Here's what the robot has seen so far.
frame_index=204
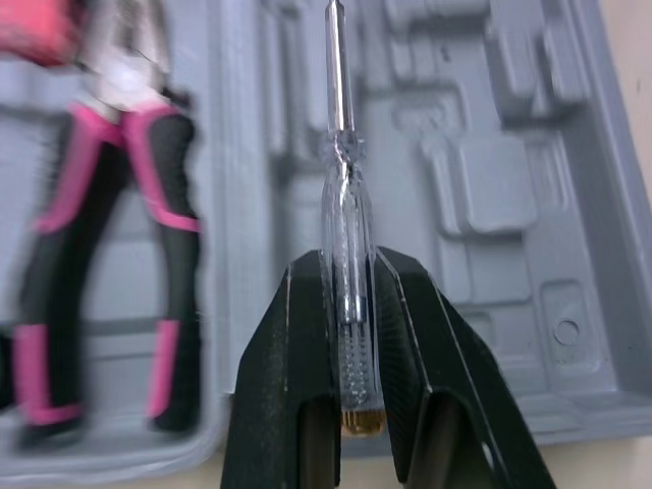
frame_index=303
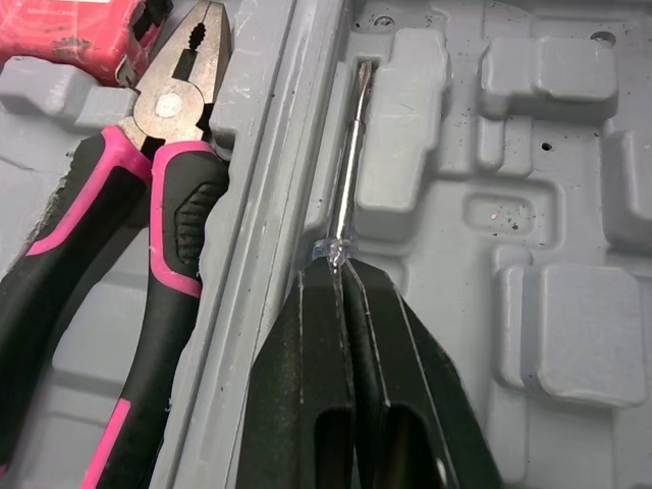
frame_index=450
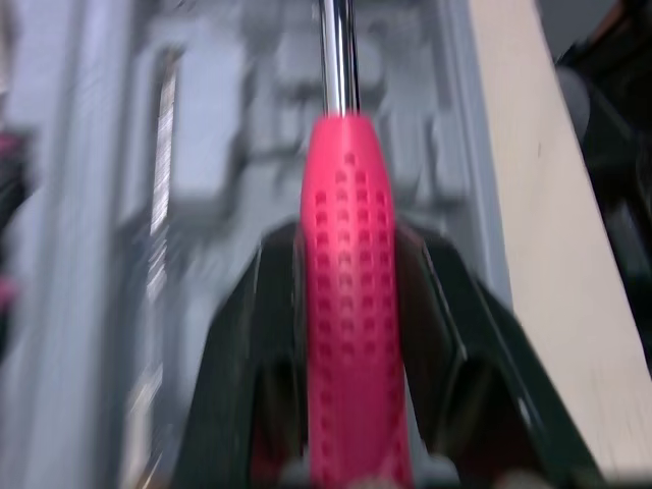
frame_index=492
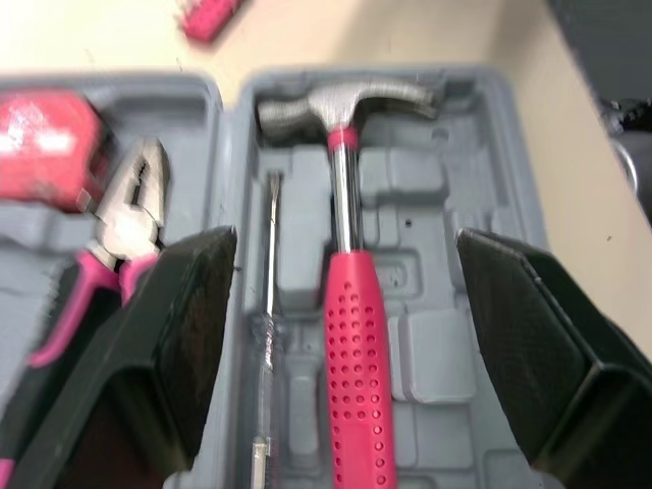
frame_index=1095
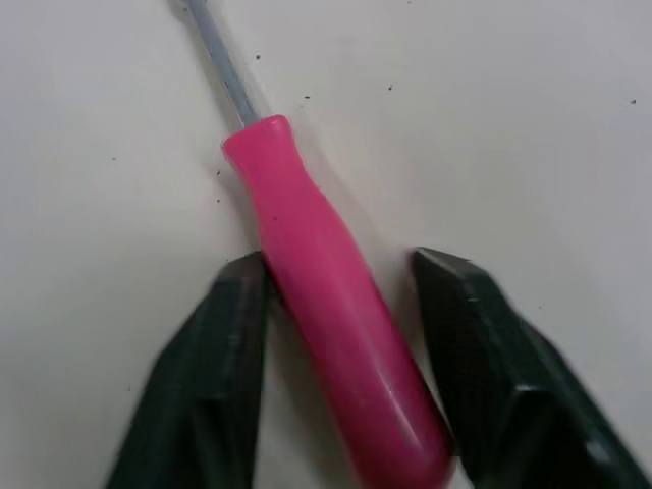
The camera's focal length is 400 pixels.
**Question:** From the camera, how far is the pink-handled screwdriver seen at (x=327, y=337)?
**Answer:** 84 mm

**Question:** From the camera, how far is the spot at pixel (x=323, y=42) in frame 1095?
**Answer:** 114 mm

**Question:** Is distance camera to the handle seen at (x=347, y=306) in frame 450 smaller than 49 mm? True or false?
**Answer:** false

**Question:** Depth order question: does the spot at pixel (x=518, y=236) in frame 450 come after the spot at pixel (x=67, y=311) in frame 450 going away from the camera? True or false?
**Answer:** true

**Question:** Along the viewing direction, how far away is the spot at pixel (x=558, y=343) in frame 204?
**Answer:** 119 mm

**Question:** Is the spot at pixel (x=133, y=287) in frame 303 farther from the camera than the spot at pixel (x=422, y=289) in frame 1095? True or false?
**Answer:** true

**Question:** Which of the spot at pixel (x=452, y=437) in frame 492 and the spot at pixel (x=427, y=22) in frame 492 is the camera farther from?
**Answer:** the spot at pixel (x=427, y=22) in frame 492

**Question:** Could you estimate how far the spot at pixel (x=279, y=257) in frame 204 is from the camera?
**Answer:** 126 mm

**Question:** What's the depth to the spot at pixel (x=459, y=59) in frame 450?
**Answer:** 131 mm

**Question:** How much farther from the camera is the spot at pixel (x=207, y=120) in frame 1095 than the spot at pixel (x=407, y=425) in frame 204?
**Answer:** 49 mm

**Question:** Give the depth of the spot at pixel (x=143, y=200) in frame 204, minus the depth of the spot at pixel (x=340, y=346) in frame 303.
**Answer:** 71 mm

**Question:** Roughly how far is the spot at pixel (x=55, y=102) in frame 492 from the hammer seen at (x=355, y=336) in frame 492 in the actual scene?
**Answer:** 165 mm

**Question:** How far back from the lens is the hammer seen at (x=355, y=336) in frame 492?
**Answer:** 131 mm

